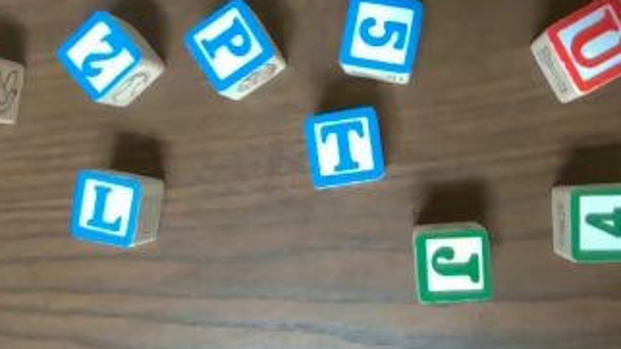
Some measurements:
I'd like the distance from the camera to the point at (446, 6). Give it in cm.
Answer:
Roughly 28.8 centimetres.
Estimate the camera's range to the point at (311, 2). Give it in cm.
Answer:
That's 29.5 centimetres.
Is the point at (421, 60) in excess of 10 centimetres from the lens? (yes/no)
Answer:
yes
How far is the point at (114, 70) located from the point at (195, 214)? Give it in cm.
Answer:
Roughly 7.6 centimetres.
